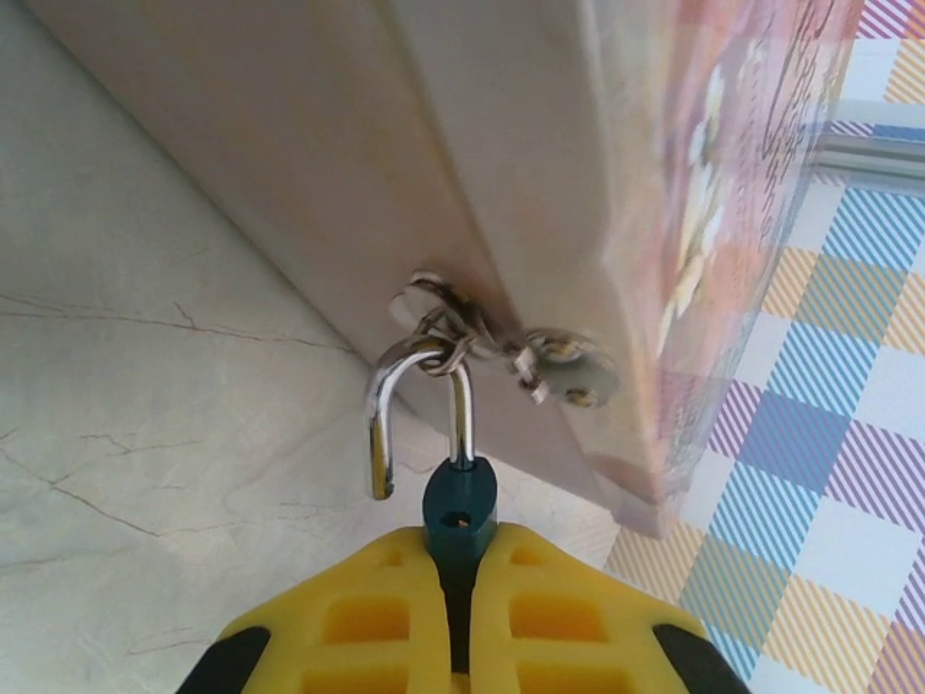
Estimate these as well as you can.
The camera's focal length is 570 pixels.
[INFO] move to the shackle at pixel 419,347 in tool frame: Left 1 centimetre; up 4 centimetres; forward 1 centimetre
